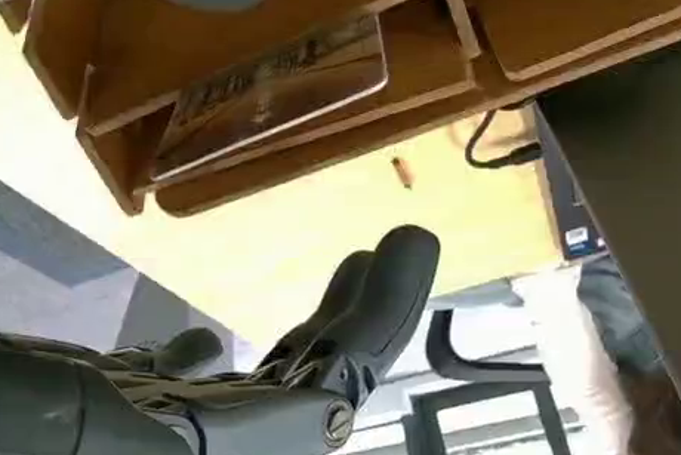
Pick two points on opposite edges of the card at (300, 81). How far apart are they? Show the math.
Real size: about 5.7 cm
Opposite edges: (157, 146), (383, 44)
Size in pixels = sqrt((383 - 157)^2 + (146 - 44)^2) = 248 px
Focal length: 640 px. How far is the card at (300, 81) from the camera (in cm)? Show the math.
Depth = focal length * real size / size in pixels = 640 * 5.7 / 248 = 14.7 cm
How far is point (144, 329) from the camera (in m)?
1.416
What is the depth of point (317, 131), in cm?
17.2
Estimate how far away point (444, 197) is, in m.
0.470
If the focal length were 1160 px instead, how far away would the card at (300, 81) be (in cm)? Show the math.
Depth = focal length * real size / size in pixels = 1160 * 5.7 / 248 = 26.7 cm
